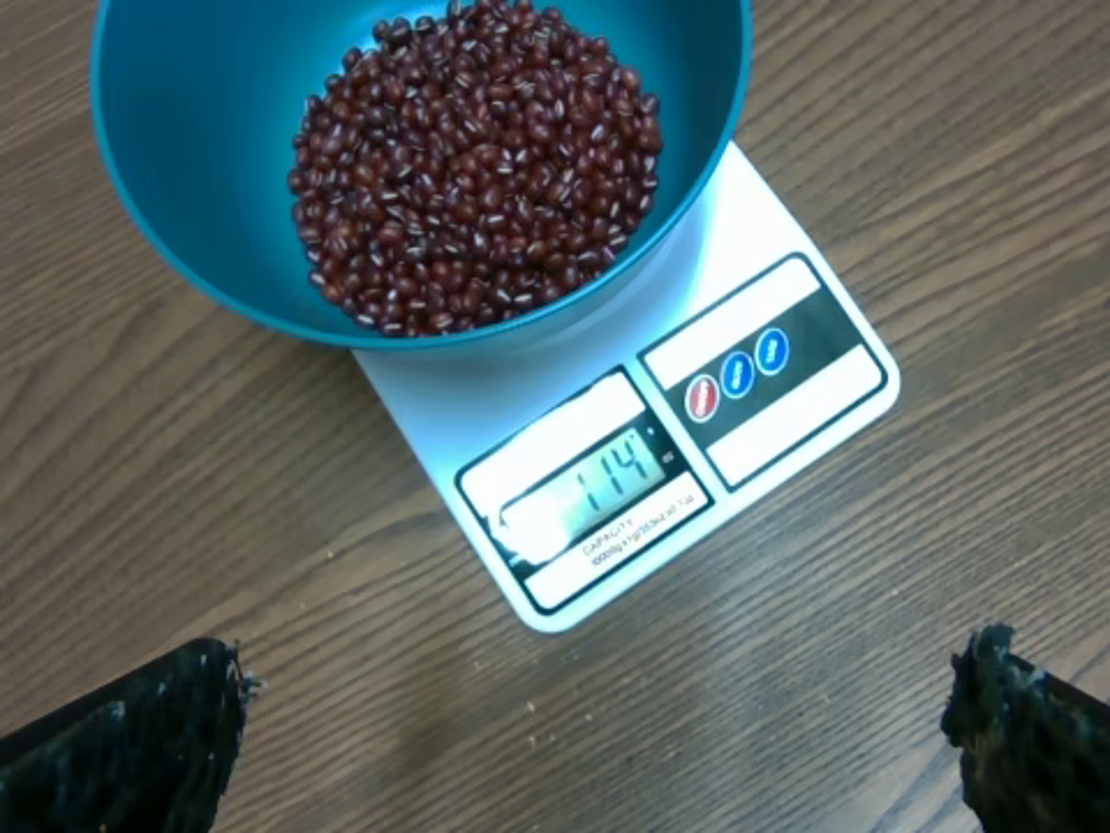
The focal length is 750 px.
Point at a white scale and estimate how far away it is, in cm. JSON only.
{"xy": [602, 438], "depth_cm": 24.9}
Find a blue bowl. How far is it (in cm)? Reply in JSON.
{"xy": [213, 68], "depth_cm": 22.1}
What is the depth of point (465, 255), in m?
0.226
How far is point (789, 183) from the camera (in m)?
0.286
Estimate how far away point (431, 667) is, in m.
0.256
